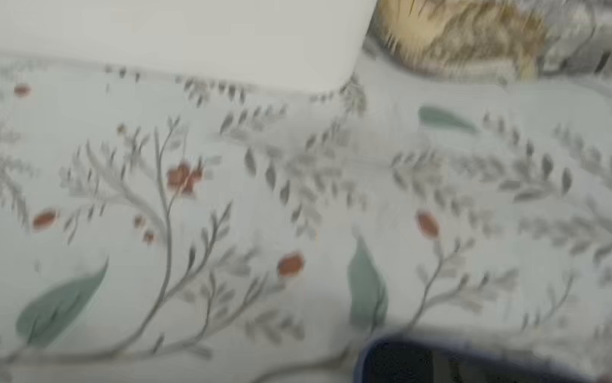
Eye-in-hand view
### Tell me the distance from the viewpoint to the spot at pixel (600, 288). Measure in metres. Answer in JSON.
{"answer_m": 0.186}

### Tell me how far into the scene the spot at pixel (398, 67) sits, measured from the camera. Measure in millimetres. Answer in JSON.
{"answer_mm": 227}

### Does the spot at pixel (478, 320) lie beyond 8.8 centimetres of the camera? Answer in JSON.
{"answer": true}

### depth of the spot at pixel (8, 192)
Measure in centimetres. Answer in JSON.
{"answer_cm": 16.2}

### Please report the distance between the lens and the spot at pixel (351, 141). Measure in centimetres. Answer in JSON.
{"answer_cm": 20.1}

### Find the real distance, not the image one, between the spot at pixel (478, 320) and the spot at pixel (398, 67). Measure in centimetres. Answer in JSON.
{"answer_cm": 10.2}

